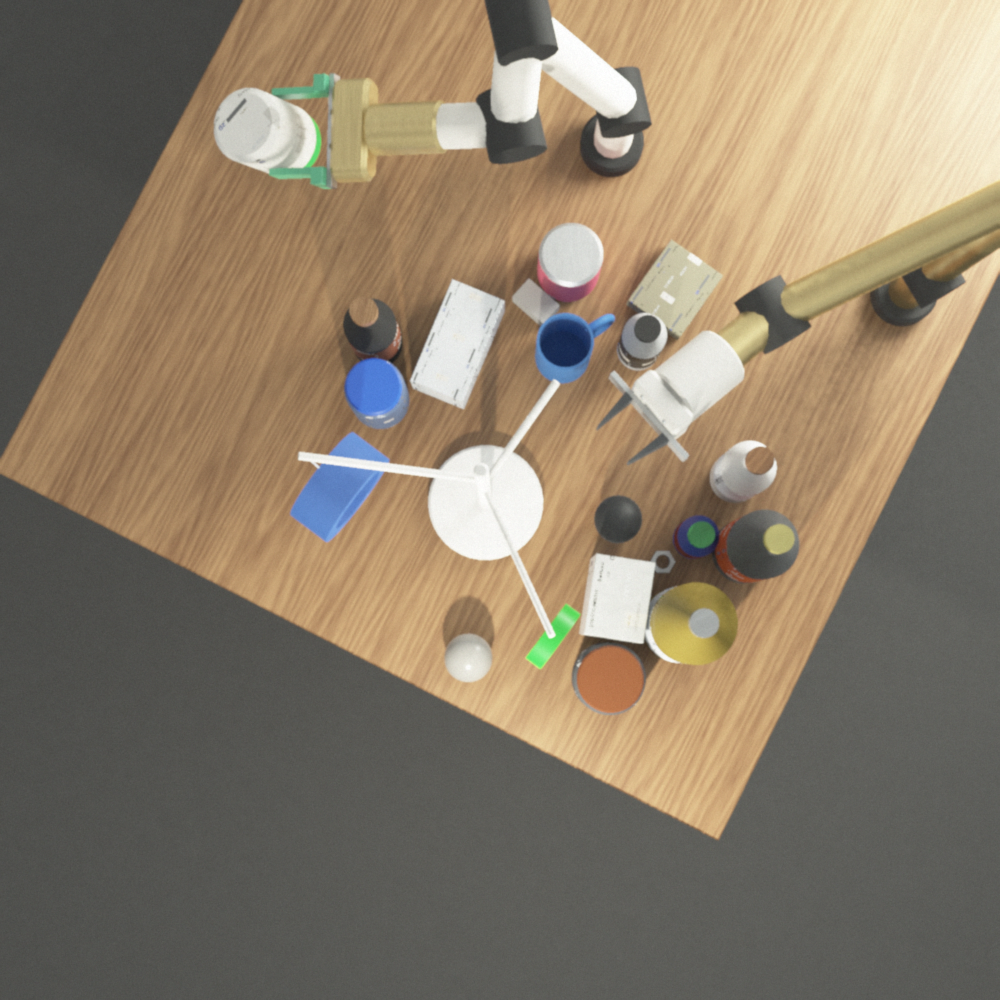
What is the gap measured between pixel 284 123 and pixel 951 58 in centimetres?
88.2

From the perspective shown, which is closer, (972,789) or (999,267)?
(999,267)

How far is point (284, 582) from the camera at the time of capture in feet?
7.412

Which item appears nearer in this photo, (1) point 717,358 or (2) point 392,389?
(1) point 717,358

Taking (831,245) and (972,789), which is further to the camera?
(972,789)

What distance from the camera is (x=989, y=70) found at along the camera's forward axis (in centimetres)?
230.1

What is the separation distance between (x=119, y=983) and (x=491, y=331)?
1.426m

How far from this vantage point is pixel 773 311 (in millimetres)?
1968

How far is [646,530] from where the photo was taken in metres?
2.262

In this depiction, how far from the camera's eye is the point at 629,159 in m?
2.259

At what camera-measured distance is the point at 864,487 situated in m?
2.265

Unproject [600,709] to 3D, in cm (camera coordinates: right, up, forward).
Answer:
(11.4, -23.7, 214.6)

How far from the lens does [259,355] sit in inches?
89.72

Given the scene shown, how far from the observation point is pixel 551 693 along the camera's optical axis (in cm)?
224.9

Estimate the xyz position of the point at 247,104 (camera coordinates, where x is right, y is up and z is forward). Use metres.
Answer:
(-0.251, 0.394, 1.888)

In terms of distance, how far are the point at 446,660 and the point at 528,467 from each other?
0.249 m

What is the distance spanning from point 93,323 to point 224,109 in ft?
1.560

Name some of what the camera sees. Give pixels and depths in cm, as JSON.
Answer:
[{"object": "bottle", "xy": [696, 537], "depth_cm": 215.6}]
